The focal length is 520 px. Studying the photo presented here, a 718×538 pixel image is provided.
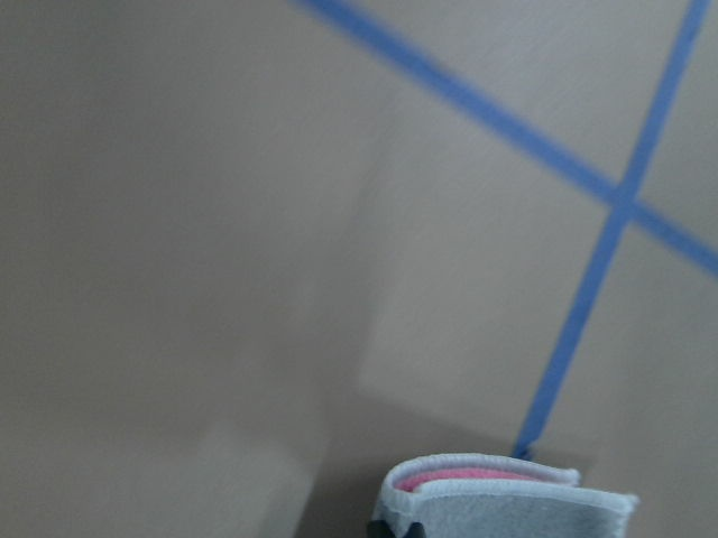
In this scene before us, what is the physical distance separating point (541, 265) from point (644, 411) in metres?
0.084

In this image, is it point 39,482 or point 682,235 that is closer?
point 39,482

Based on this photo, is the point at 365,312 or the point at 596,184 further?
the point at 596,184

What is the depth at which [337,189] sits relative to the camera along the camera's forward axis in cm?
18.4

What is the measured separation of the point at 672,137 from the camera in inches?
8.97

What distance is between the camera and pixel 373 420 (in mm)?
190

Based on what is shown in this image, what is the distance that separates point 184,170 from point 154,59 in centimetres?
3.6

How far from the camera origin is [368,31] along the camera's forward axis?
7.32 inches

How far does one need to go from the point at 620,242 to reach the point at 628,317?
0.033 metres

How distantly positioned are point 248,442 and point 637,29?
0.750 feet

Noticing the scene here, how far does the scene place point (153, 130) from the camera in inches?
6.53

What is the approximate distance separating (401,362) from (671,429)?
0.442ft

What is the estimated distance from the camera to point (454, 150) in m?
0.197

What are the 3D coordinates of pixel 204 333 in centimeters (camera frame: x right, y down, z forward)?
(-5.1, 2.1, 17.2)

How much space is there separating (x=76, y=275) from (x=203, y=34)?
0.087 metres

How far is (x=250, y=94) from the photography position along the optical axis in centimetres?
17.5

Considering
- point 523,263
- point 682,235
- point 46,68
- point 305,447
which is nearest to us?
point 46,68

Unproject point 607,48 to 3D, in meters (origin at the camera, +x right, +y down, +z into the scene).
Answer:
(0.103, -0.093, 0.216)

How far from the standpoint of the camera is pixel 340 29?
18.3 cm

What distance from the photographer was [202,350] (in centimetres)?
17.2

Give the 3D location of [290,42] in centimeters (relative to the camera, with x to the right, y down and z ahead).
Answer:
(-2.4, -7.8, 17.8)

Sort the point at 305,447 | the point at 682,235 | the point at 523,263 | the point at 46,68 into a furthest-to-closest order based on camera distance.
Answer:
the point at 682,235 > the point at 523,263 > the point at 305,447 > the point at 46,68
